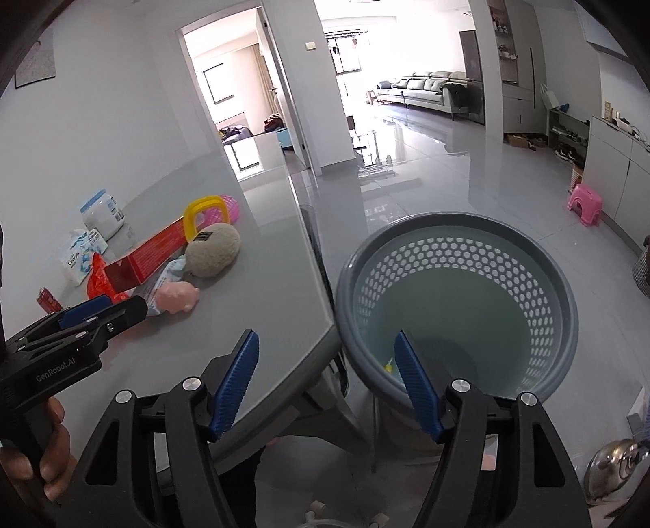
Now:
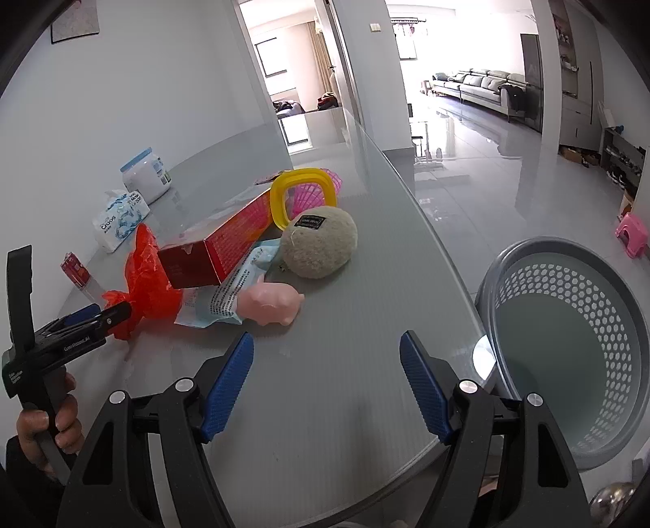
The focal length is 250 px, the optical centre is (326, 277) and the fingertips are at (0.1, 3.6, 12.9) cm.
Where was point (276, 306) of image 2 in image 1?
[177, 297]
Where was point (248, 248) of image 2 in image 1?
[166, 261]
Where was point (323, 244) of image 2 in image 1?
[208, 250]
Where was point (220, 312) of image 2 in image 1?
[146, 306]
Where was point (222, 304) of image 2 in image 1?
[147, 301]
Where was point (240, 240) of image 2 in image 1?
[156, 255]
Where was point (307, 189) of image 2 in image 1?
[211, 212]
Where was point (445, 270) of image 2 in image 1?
[306, 261]
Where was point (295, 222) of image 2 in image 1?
[194, 238]
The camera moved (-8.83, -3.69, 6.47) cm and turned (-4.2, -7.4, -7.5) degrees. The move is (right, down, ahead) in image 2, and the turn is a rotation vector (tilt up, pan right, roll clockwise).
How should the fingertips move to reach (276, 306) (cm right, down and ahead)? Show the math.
In image 1: (177, 297)
Lens distortion: too large to triangulate
Estimated depth: about 18.2 cm
Right of the camera = (x - centre x) * depth / focal length = (276 - 326) * 18.2 / 250 = -3.6 cm
Down from the camera = (y - centre y) * depth / focal length = (306 - 277) * 18.2 / 250 = 2.1 cm
From the fingertips = (right, down, depth) - fingertips = (-3.6, 2.1, 18.2) - (0.1, 3.6, 12.9) = (-3.7, -1.5, 5.3) cm
Between the fingers? no
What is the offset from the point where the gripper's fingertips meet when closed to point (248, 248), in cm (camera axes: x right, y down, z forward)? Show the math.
In image 1: (166, 261)
Lens distortion: too large to triangulate
Estimated depth: about 22.5 cm
Right of the camera: about -7.2 cm
Down from the camera: about -2.7 cm
From the fingertips = (right, down, depth) - fingertips = (-7.2, -2.7, 22.5) - (0.1, 3.6, 12.9) = (-7.3, -6.3, 9.6) cm
Between the fingers? no
